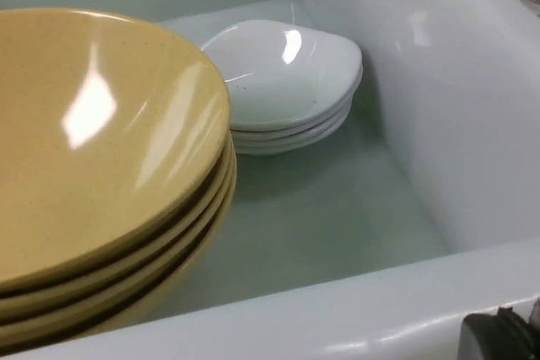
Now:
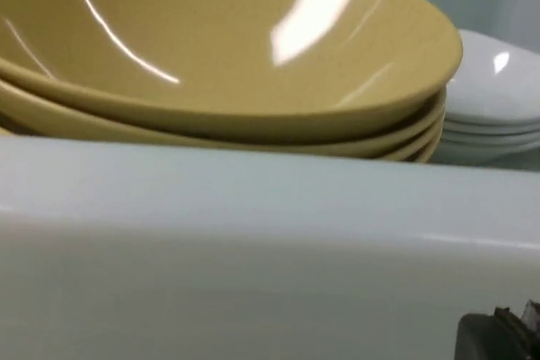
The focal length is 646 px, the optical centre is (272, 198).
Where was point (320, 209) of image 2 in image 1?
out of view
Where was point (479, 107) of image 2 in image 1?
[282, 97]
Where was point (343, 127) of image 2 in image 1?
[134, 244]
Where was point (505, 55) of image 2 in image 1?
[294, 37]
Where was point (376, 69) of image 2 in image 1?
[170, 118]
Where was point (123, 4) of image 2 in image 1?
out of view
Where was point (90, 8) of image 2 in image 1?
out of view
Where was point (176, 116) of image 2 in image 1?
out of view
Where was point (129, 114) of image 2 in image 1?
out of view
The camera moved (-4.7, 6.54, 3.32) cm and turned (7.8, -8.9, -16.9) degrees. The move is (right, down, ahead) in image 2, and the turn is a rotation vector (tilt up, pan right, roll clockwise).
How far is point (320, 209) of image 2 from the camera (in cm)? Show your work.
Same point in image 1: out of view, so can't triangulate
Depth by eye ~ 14.3 cm
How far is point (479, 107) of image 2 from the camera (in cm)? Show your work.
Same point in image 1: (282, 97)
Lens distortion: small
Corrected for the turn = (282, 97) rotated by (-7.8, 8.9, 16.9) degrees = (398, 206)
Parallax in y = 206 - 107 = 99 px
Pixels from centre = 206 - 198 = 8 px
Depth = (focal length * move down - pixels from centre * move ahead) / parallax = (646 * 6.54 - 8 * 3.32) / 99 = (4224.84 - 26.56) / 99 = 4198.28 / 99 = 42.4 cm
